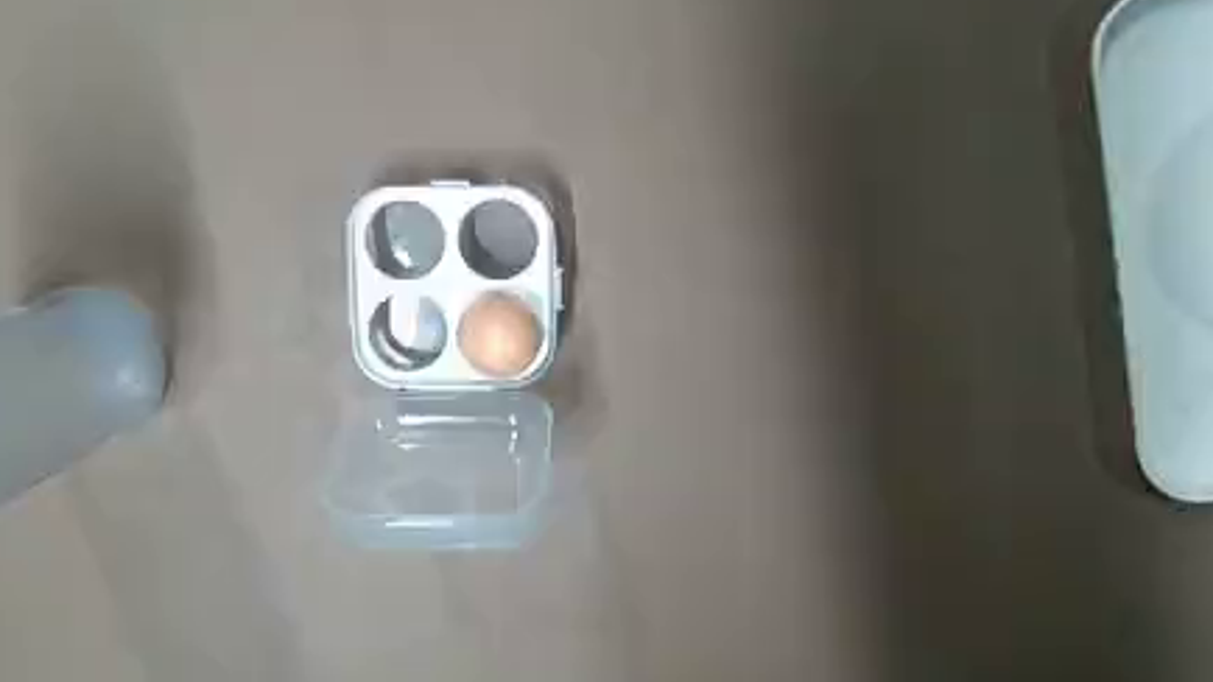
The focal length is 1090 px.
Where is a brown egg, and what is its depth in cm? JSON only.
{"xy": [498, 334], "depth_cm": 53.7}
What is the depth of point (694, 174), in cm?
55.8
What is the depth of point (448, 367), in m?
0.555
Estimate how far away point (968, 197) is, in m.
0.551
